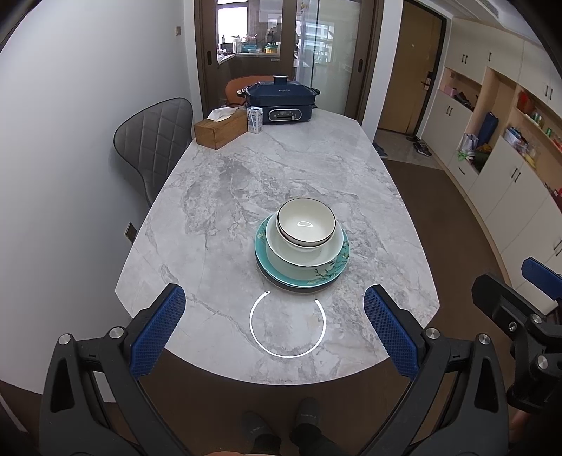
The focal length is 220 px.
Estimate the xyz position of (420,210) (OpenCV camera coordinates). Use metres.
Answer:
(1.361, -0.139, 1.707)

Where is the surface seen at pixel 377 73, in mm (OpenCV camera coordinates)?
(955, -1407, 1492)

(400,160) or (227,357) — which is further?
(400,160)

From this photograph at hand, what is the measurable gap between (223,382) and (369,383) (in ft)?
2.547

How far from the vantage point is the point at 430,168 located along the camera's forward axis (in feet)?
7.294

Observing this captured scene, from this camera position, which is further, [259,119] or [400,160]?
[400,160]

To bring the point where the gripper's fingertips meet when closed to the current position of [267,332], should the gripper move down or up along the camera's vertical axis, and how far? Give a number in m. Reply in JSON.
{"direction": "down", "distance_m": 0.170}

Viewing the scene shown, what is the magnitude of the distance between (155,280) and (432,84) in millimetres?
3842

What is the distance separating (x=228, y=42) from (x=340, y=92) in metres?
1.216

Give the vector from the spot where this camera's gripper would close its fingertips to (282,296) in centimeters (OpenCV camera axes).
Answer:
(1.7, 11.1, 29.9)

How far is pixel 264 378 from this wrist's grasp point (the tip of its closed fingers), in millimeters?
307

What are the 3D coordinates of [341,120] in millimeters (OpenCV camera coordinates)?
(359, -558, 1029)

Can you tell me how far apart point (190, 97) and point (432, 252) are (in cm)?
252.1

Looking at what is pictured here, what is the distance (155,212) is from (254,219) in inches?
11.62

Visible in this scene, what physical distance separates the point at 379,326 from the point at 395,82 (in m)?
3.422

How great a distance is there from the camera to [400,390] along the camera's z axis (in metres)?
0.809

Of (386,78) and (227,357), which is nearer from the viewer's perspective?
(227,357)

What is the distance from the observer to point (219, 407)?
78.7 centimetres

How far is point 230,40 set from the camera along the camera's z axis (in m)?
1.402

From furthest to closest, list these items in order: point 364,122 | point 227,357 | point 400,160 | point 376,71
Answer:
point 400,160 > point 364,122 > point 376,71 > point 227,357

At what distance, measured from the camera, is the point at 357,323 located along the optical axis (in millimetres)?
390

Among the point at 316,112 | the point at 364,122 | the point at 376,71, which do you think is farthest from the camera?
the point at 364,122

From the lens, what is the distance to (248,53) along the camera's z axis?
1518mm

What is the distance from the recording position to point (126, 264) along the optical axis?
0.454 metres

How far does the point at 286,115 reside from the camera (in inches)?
35.36

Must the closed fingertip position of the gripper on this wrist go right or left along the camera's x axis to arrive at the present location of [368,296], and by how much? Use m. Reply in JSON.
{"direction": "right", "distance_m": 0.051}

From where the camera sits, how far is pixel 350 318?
397 mm
